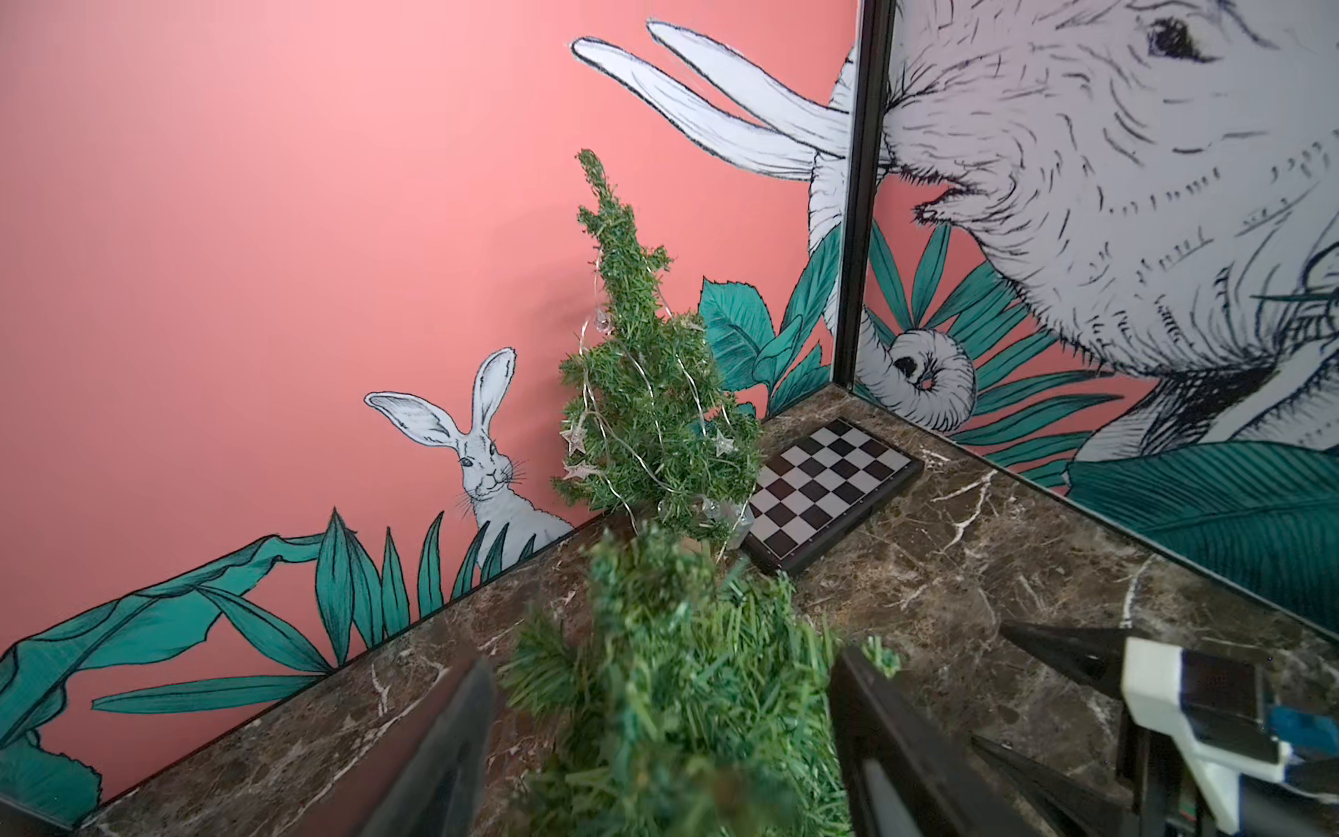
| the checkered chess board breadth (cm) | 15 |
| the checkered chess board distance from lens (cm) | 65 |
